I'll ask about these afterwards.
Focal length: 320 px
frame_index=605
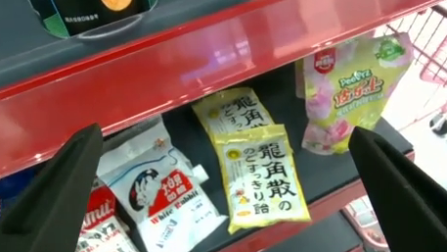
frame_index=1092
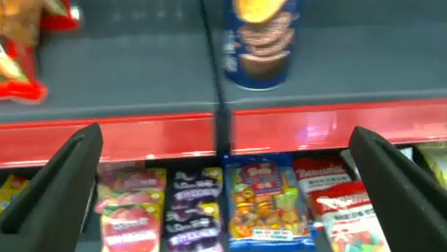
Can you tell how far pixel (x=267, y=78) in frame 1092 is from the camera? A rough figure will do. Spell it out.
thirty centimetres
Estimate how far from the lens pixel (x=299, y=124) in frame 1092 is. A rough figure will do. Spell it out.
thirty centimetres
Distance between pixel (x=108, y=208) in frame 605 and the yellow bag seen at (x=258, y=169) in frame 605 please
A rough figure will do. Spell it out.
twenty-six centimetres
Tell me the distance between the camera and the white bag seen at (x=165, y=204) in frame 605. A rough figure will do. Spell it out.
fifty-two centimetres
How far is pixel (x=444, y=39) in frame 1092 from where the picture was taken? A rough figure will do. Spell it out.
forty centimetres
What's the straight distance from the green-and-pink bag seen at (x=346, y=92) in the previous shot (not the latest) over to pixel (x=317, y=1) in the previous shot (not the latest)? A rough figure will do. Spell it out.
thirty-six centimetres
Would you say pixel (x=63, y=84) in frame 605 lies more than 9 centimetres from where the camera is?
yes
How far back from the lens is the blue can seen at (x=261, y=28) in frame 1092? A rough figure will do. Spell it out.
twenty-six centimetres
